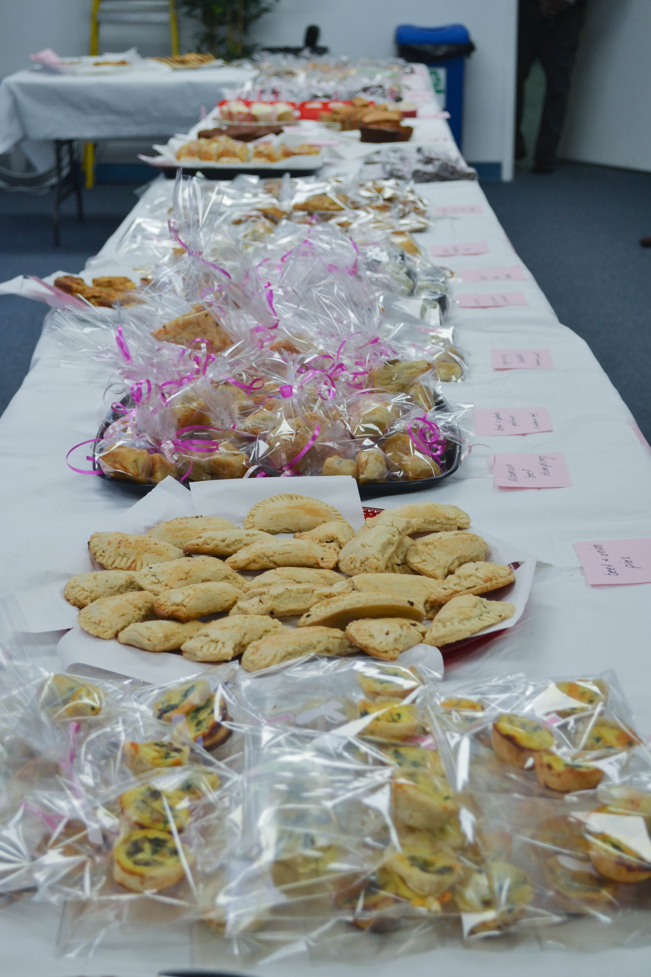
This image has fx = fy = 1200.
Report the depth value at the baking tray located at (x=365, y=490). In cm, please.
132.6 centimetres
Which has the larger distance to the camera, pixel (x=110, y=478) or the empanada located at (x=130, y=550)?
pixel (x=110, y=478)
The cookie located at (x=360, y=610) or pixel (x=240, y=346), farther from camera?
pixel (x=240, y=346)
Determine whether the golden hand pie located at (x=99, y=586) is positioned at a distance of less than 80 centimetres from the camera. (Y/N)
N
